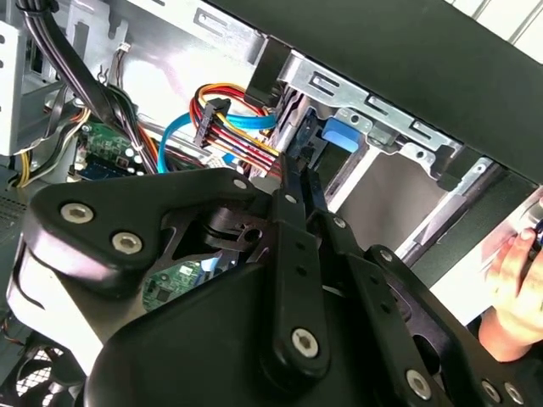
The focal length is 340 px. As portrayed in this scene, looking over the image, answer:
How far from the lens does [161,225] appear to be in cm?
8.5

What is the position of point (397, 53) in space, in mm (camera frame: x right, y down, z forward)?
(45, -52, 117)

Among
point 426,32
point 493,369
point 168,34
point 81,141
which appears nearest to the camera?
point 493,369

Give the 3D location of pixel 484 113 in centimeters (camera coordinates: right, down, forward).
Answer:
(8.2, -3.4, 12.7)

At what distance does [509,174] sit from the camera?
14.1 centimetres

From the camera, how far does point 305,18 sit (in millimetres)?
113

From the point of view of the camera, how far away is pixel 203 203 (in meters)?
0.10

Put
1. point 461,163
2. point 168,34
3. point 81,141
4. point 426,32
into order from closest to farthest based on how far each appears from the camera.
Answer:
point 426,32, point 461,163, point 168,34, point 81,141

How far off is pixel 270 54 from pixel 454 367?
0.375 ft

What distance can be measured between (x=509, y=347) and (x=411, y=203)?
0.37m

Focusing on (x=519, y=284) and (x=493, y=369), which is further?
(x=519, y=284)

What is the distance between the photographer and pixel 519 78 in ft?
0.39

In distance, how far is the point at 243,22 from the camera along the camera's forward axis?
11.8 cm

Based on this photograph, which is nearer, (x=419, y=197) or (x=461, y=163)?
(x=461, y=163)

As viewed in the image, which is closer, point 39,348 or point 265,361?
point 265,361

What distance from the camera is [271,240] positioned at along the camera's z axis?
9.6cm

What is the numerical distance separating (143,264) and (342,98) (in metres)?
0.10

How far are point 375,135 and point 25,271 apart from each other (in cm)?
13.7

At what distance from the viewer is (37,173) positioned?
318 mm

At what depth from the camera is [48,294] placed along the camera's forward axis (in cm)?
7.0

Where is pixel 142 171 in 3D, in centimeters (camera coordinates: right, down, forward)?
(-12.0, -2.8, 31.4)

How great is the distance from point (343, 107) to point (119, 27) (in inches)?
6.78
